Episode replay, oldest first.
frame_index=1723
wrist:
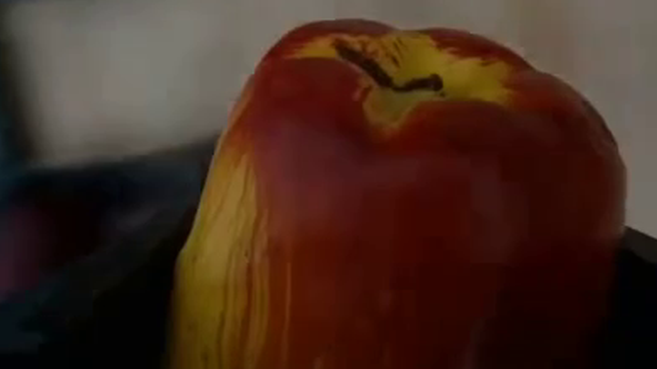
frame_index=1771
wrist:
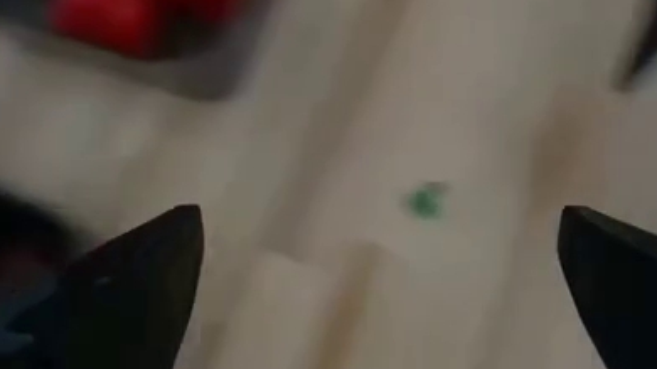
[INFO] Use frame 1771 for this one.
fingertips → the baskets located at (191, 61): 280 millimeters
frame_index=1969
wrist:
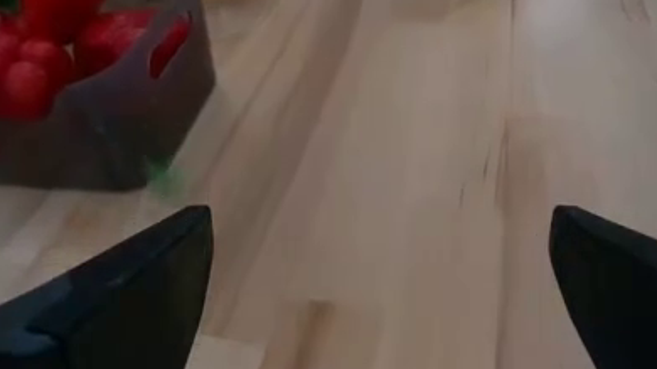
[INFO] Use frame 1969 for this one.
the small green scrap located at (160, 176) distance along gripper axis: 198 millimeters
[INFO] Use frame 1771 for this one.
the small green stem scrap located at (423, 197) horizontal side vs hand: Right
